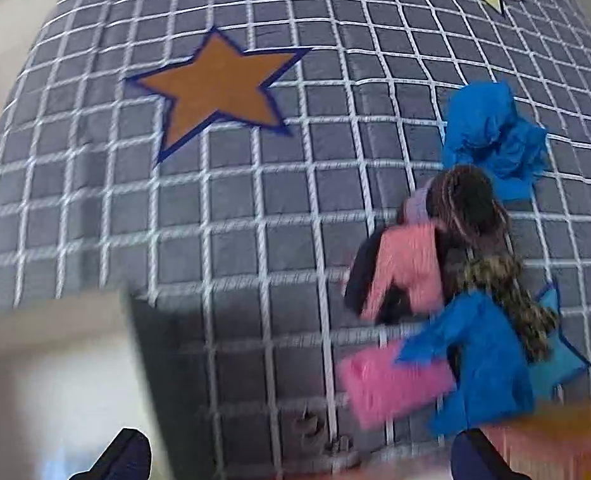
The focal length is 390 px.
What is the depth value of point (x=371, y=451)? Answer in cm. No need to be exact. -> 23 cm
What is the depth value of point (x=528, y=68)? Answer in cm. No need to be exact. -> 35 cm
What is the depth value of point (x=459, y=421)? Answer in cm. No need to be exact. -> 21 cm
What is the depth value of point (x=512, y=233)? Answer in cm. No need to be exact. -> 29 cm
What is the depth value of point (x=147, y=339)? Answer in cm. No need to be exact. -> 18 cm
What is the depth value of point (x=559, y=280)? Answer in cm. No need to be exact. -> 28 cm
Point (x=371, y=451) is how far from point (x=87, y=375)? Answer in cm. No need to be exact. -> 20 cm
